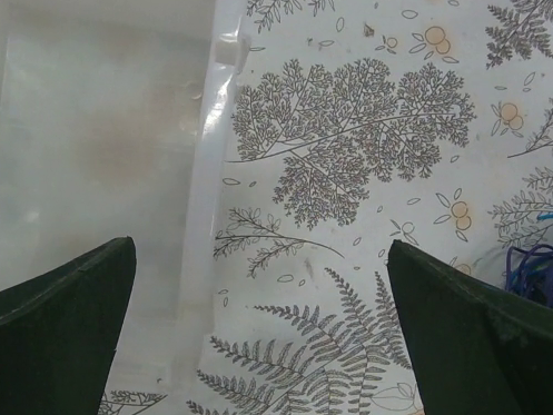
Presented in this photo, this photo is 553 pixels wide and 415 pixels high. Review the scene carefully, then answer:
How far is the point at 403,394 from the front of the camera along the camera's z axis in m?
0.250

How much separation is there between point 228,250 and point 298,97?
8.8 cm

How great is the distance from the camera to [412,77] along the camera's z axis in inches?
9.19

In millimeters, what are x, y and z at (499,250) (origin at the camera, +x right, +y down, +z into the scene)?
(127, 25, 250)

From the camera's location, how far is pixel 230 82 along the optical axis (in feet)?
0.478

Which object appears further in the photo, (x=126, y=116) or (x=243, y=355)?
(x=243, y=355)

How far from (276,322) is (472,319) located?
0.506ft

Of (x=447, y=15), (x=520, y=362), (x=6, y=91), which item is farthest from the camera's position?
(x=447, y=15)

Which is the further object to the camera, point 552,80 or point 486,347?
point 552,80

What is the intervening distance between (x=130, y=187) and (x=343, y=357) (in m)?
0.146

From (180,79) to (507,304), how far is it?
6.99 inches

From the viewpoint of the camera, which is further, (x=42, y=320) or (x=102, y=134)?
(x=102, y=134)

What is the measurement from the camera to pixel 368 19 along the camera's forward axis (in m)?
0.228

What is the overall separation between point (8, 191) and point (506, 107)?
0.873ft

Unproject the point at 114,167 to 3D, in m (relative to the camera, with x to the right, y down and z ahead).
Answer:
(-0.081, -0.020, 0.215)

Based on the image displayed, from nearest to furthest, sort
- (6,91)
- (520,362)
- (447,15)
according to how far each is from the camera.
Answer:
(520,362)
(6,91)
(447,15)

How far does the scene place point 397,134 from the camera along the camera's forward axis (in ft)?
0.771

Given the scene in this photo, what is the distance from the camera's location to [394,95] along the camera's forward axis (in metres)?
0.233

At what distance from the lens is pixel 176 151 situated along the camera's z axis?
0.219m

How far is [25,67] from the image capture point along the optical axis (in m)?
0.205

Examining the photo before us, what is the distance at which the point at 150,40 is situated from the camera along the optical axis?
211mm

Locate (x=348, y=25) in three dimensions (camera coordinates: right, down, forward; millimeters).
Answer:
(38, -96, 227)

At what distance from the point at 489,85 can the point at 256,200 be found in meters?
0.143
